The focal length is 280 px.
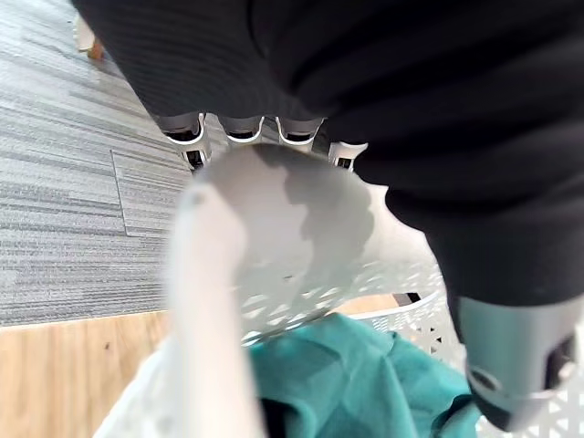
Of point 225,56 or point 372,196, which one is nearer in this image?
point 225,56

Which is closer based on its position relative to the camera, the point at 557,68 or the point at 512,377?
the point at 557,68

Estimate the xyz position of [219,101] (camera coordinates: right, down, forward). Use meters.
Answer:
(-0.023, -0.036, 0.080)

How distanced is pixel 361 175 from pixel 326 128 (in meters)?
0.01

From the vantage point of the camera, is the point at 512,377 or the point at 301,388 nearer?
the point at 512,377

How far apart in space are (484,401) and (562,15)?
8.0cm

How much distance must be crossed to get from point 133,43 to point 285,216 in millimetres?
53

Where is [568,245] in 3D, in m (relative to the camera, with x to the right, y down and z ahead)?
(0.047, 0.003, 0.049)

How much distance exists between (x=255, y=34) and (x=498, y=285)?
69 millimetres

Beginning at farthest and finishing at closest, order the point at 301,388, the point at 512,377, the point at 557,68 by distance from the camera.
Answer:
the point at 301,388, the point at 512,377, the point at 557,68

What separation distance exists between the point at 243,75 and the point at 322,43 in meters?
0.03

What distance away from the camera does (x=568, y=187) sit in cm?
4.6

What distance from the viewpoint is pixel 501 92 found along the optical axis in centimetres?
4.3

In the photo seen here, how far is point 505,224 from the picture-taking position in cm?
5.1

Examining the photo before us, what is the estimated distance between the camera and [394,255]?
0.11m

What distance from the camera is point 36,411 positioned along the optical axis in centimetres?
8.8

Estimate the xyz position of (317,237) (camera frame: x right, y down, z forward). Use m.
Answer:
(0.006, 0.003, 0.088)

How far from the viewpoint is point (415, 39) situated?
0.04m

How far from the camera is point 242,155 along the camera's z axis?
8.3 centimetres

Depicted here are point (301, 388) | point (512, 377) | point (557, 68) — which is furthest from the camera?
point (301, 388)

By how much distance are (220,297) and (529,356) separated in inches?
2.64

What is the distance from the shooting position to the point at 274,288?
8.2 centimetres

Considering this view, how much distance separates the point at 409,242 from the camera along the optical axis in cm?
11.5
